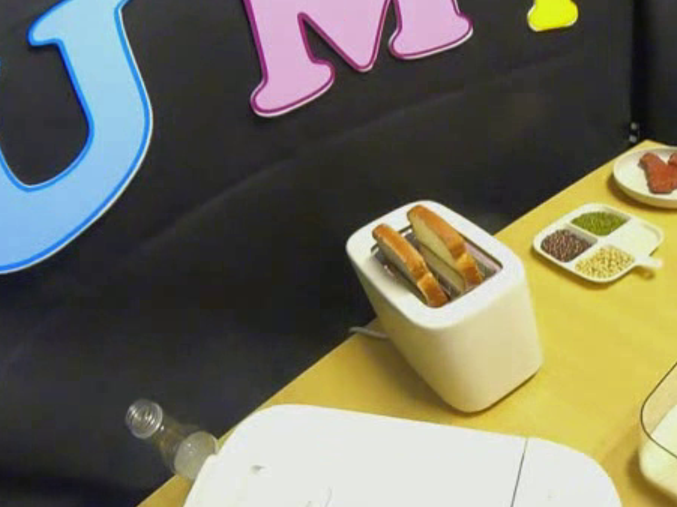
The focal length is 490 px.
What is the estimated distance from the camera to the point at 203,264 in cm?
60.3

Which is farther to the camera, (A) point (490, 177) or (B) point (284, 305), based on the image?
(A) point (490, 177)

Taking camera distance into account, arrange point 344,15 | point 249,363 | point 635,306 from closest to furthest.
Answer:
point 635,306 < point 344,15 < point 249,363

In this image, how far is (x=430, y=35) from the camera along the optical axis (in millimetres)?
642

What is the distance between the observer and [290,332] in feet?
2.304

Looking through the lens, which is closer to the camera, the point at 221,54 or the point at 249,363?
the point at 221,54

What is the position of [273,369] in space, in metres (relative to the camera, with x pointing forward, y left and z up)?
(0.703, 0.104, -0.188)

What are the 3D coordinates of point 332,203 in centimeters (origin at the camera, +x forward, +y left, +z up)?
(67.2, 1.1, 7.8)

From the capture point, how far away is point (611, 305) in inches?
20.47

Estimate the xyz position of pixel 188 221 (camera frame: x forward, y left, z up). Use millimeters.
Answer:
(576, 189, 49)

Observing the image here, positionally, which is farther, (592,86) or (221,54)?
(592,86)

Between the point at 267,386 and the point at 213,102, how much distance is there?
45.0 centimetres

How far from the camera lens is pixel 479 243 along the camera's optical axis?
0.471 m

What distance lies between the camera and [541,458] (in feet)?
0.776

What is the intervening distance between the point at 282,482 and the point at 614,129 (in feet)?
3.507

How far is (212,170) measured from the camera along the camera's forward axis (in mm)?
572

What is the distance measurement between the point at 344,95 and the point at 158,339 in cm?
42.0

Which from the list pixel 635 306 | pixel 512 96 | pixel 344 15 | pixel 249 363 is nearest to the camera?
pixel 635 306

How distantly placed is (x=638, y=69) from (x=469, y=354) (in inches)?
38.92

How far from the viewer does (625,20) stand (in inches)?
33.33

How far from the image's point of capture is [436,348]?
43.9 centimetres

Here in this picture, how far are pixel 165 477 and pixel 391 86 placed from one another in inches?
27.91

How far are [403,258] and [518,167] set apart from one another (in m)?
0.508
